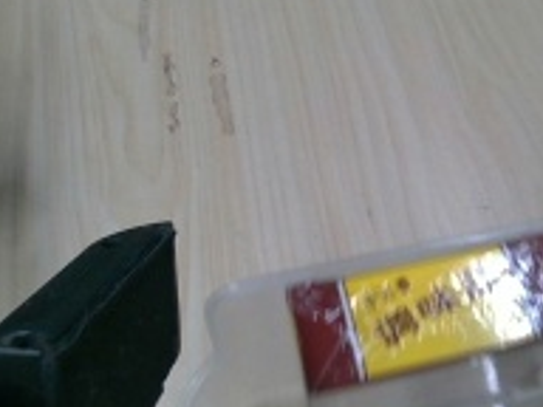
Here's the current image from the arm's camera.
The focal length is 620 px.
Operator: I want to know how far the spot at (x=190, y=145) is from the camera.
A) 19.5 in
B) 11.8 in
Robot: B)
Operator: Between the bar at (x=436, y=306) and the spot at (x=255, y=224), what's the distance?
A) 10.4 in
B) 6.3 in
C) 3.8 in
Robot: B)
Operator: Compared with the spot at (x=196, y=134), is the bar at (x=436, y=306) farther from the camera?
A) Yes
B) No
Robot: B)
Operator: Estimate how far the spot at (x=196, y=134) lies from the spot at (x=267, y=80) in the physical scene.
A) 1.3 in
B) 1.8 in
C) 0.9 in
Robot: B)
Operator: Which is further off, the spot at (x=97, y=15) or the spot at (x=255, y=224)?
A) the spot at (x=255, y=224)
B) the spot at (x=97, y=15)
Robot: B)
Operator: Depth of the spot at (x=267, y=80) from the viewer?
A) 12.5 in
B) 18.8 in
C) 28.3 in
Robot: A)
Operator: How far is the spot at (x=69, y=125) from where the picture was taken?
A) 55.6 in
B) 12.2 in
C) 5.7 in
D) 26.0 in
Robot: B)
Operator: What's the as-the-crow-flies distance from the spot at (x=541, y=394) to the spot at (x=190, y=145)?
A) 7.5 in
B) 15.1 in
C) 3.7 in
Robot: A)
